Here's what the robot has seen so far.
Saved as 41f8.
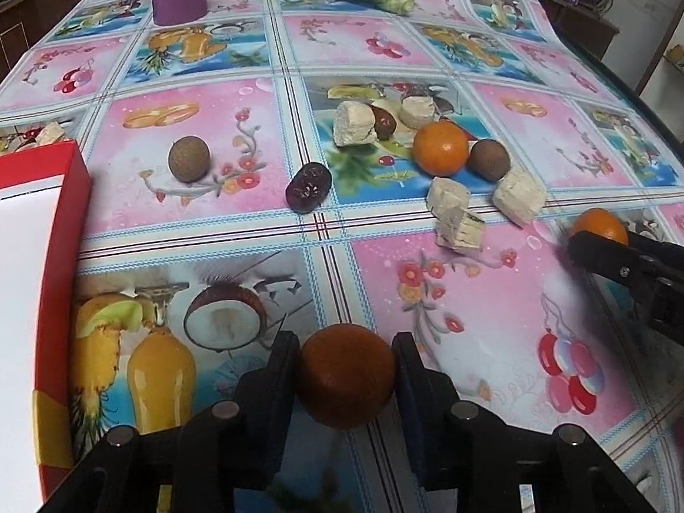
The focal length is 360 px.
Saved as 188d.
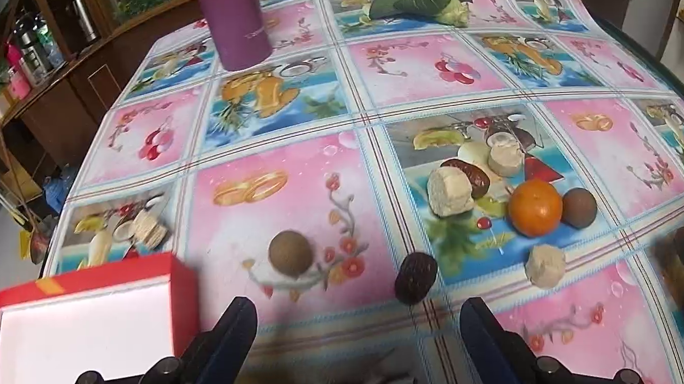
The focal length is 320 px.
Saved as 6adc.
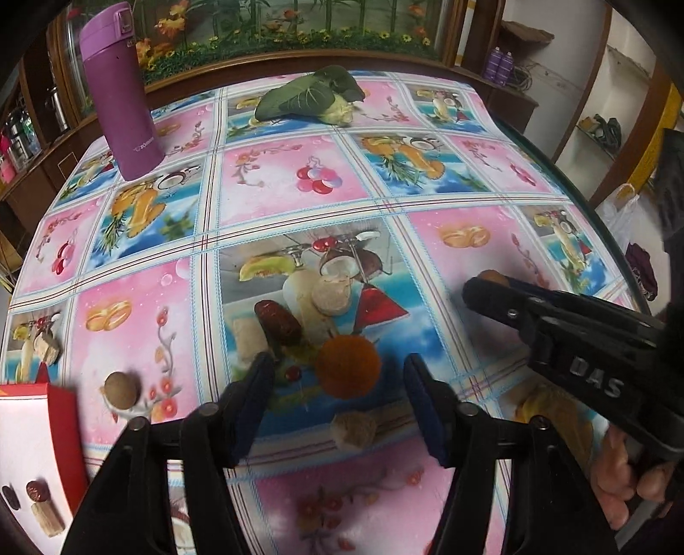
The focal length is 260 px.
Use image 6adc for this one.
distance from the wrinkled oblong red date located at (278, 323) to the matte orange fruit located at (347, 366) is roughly 5.2 cm
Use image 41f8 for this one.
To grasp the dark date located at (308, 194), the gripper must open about 1.8 cm.
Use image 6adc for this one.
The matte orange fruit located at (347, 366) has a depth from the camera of 11.5 cm.
